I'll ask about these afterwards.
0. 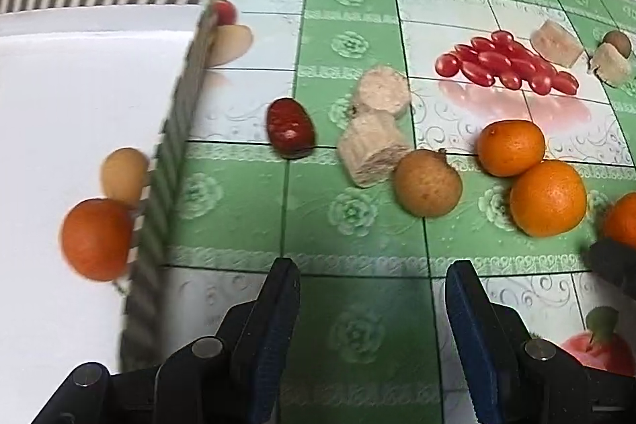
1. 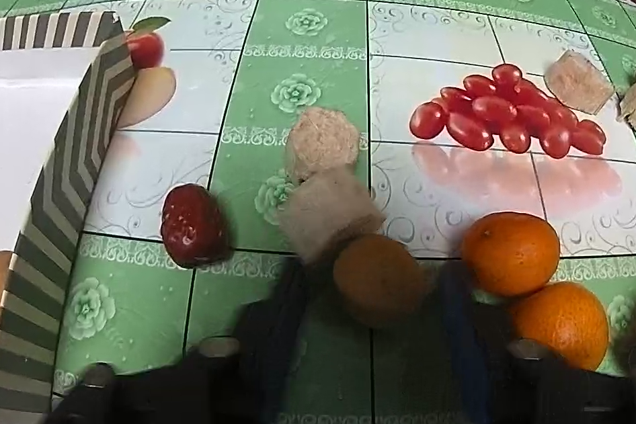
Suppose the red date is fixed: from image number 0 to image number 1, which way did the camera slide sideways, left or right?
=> right
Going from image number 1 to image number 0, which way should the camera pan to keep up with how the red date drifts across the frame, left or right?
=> right
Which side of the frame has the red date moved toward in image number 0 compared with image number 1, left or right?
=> right
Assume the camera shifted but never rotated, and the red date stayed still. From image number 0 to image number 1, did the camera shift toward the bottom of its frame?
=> no
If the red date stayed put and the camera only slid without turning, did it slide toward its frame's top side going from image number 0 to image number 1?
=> yes
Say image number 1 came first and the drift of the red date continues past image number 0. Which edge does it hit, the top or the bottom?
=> the top
